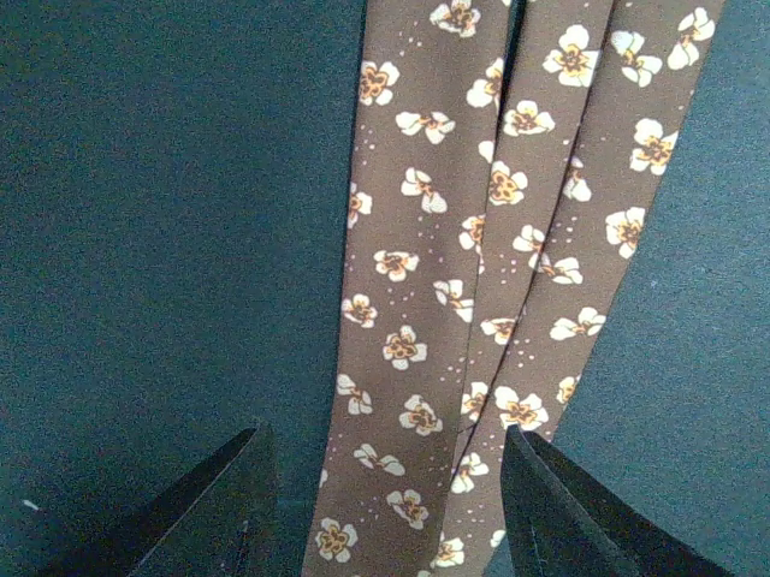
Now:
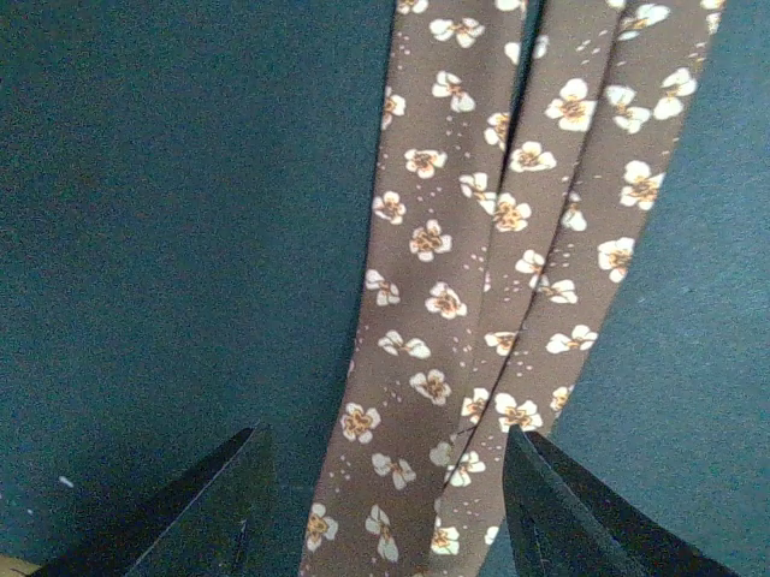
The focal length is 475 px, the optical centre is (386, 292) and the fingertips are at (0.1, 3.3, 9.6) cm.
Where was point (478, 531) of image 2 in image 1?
[483, 538]
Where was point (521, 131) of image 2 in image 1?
[515, 90]
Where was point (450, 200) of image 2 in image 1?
[438, 175]
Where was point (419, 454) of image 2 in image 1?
[416, 460]
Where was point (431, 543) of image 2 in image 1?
[435, 559]
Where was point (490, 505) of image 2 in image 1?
[495, 508]
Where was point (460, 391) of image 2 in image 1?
[456, 387]
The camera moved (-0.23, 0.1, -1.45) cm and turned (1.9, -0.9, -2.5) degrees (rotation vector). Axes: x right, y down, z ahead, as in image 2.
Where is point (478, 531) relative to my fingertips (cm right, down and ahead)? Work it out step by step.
Same point in image 1: (483, 538)
Lens distortion: small
Without the rotation = (483, 538) rotated by (-1.9, 0.9, 2.5) degrees = (481, 563)
Disparity in y = 563 - 531 = 32 px
Pixels from centre = 563 - 292 = 271 px
Depth = (focal length * move down - pixels from centre * move ahead) / disparity = (475 * 0.1 - 271 * (-1.45)) / 32 = (47.5 - (-392.95)) / 32 = 440.45 / 32 = 13.8 cm
Right of the camera = (x - centre x) * depth / focal length = (478 - 386) * 13.8 / 475 = 2.7 cm
Down from the camera = (y - centre y) * depth / focal length = (531 - 292) * 13.8 / 475 = 6.9 cm
From the fingertips = (right, down, depth) - fingertips = (2.7, 6.9, 13.8) - (0.1, 3.3, 9.6) = (2.6, 3.6, 4.2) cm
Between the fingers? no
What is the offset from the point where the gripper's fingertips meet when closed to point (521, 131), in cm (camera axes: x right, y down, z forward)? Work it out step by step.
Same point in image 1: (515, 90)
Lens distortion: small
Without the rotation = (515, 90) rotated by (-1.9, 0.9, 2.5) degrees = (530, 113)
Disparity in y = 113 - 131 = -18 px
Pixels from centre = 113 - 292 = -179 px
Depth = (focal length * move down - pixels from centre * move ahead) / disparity = (475 * 0.1 - (-179) * (-1.45)) / (-18) = (47.5 - 259.55) / (-18) = -212.05 / (-18) = 11.8 cm
Right of the camera = (x - centre x) * depth / focal length = (521 - 386) * 11.8 / 475 = 3.4 cm
Down from the camera = (y - centre y) * depth / focal length = (131 - 292) * 11.8 / 475 = -4.0 cm
From the fingertips = (right, down, depth) - fingertips = (3.4, -4.0, 11.8) - (0.1, 3.3, 9.6) = (3.3, -7.3, 2.2) cm
Between the fingers? no
